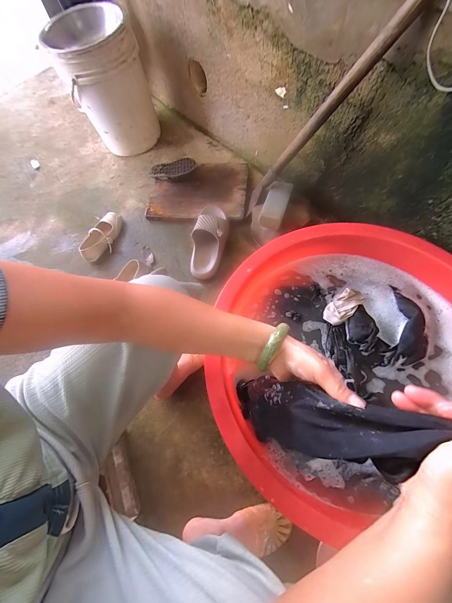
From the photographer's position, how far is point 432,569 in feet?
0.604

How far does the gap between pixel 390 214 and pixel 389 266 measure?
147 millimetres

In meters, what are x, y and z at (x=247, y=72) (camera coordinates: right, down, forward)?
(0.064, -0.702, 0.753)

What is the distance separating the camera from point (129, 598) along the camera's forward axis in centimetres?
28.1

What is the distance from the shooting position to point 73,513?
1.114ft

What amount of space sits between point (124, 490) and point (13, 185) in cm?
117.9

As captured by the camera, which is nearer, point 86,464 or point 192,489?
point 86,464

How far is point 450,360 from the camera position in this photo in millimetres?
603

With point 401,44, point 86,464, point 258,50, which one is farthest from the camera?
point 258,50

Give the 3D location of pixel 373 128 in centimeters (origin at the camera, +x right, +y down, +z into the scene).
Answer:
(35.7, -41.9, 60.2)

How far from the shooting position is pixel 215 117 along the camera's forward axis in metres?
0.969

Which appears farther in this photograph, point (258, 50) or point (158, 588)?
point (258, 50)

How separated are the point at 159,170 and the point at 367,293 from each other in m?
0.834

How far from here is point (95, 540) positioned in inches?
12.82

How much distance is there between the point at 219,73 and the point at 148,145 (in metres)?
0.374

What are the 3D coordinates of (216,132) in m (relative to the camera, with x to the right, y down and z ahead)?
(-0.039, -0.696, 1.013)

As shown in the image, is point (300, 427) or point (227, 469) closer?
point (300, 427)

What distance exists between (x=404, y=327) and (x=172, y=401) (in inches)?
24.81

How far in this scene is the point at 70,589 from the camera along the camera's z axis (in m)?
0.297

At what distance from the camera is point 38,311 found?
209mm

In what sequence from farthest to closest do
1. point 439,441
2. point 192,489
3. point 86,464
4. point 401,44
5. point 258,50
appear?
point 258,50 → point 192,489 → point 401,44 → point 86,464 → point 439,441

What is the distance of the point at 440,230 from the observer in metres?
0.638

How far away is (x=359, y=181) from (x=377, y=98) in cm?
20.0
